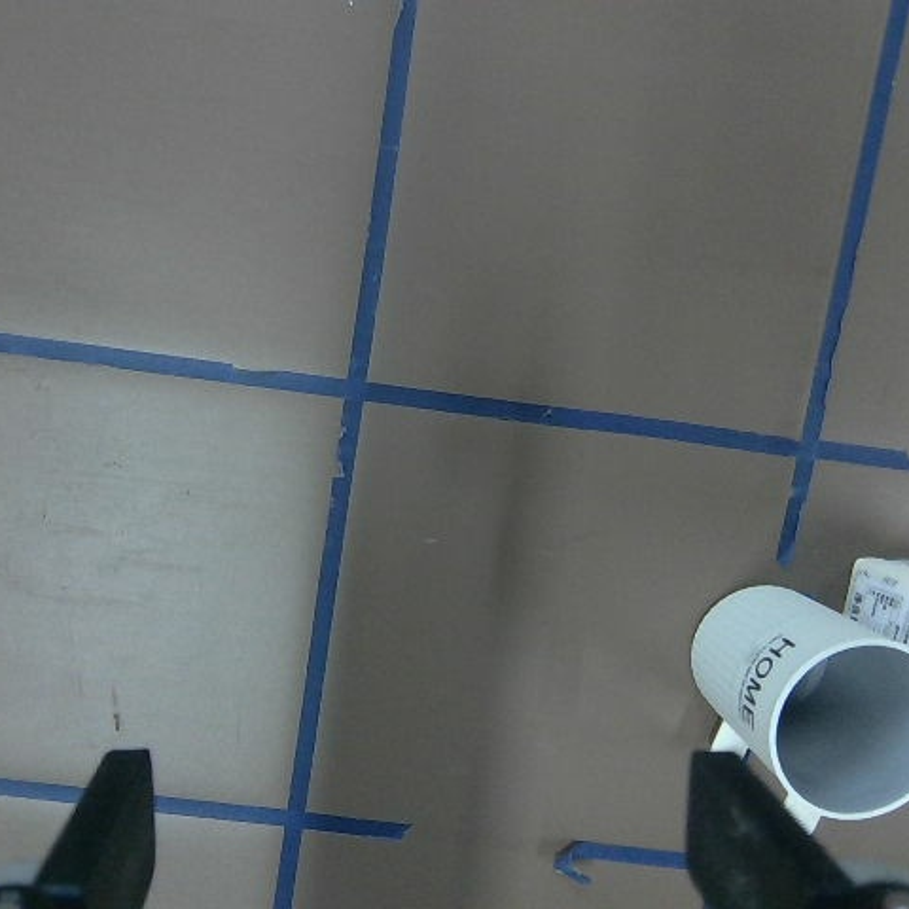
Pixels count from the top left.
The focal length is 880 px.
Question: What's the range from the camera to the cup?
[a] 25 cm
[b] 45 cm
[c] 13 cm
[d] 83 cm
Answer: [b]

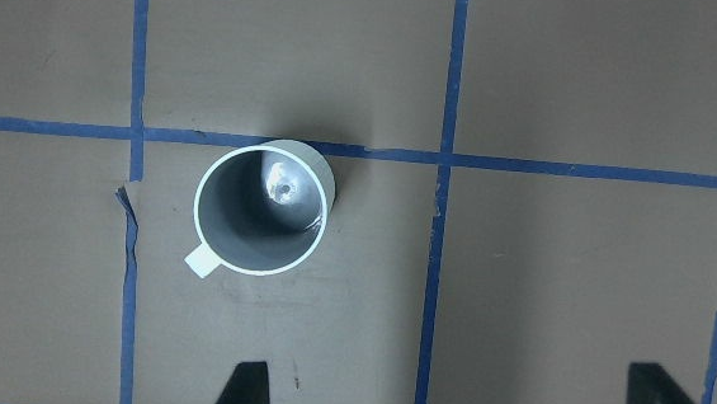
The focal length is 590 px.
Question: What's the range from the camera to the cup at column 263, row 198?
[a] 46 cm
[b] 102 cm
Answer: [a]

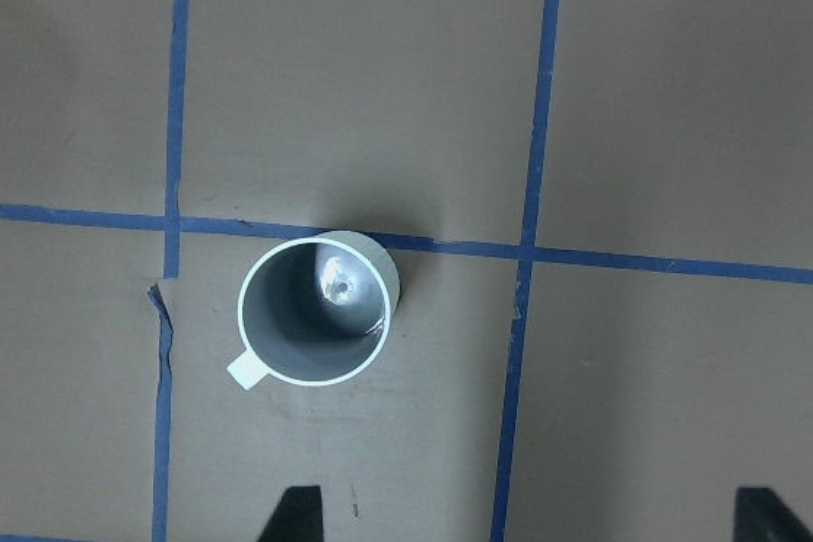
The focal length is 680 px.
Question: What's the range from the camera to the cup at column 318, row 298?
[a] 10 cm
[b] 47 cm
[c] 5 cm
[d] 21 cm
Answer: [b]

